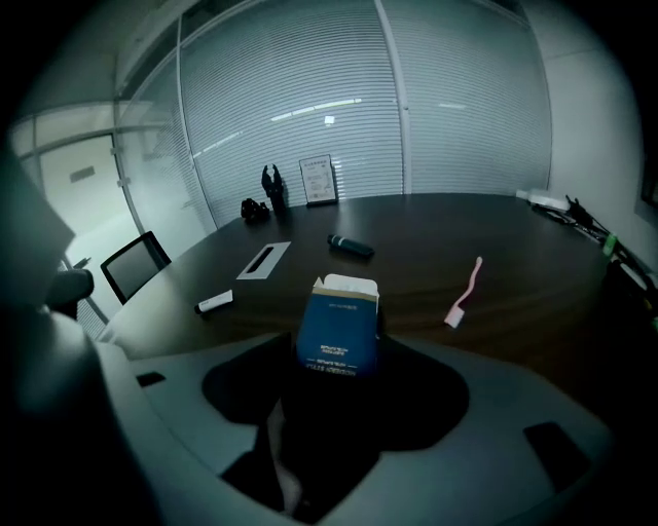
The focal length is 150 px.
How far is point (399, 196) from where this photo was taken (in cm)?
74.7

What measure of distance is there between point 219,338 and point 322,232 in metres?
0.362

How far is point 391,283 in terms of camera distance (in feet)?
0.789

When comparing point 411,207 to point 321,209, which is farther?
point 321,209

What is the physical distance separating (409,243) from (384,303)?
0.192 m

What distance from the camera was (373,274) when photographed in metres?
0.263

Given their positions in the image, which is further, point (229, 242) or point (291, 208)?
point (291, 208)

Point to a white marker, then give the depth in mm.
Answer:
(215, 302), 238 mm

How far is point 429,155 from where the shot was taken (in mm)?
645

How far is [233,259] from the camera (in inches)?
15.53

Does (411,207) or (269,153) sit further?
(269,153)

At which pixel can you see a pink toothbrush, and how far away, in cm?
(454, 313), 16.3 cm

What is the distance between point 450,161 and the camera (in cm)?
63.5

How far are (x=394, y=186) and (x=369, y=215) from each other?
1.259ft

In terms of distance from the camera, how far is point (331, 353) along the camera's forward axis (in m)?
0.083

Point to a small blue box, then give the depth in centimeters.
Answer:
(337, 321), 9.7 centimeters

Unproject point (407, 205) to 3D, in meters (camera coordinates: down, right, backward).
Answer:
(-0.228, 0.323, -0.599)

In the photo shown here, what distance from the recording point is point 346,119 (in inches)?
24.17

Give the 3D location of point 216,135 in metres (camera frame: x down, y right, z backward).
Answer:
(-0.767, -0.704, -0.667)

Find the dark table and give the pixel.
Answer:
(535, 308)

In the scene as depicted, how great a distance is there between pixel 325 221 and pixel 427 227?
13.07 inches
